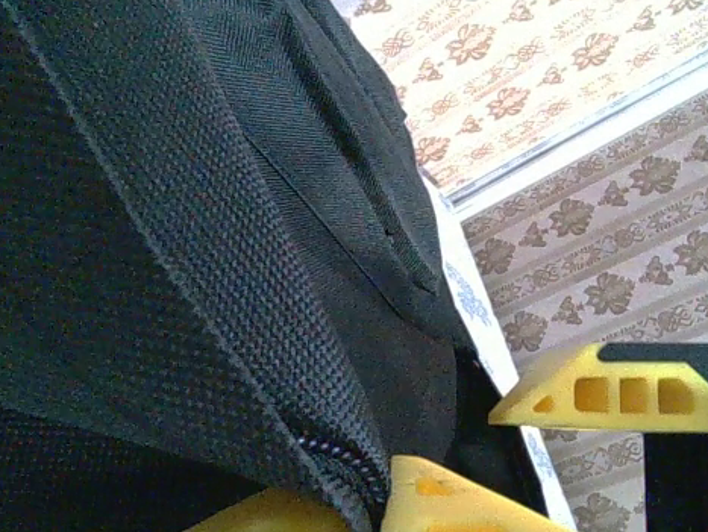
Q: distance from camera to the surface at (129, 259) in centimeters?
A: Close to 6.5 cm.
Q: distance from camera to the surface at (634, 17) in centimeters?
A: Close to 78.5 cm.
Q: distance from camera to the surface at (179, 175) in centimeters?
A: Close to 7.3 cm.
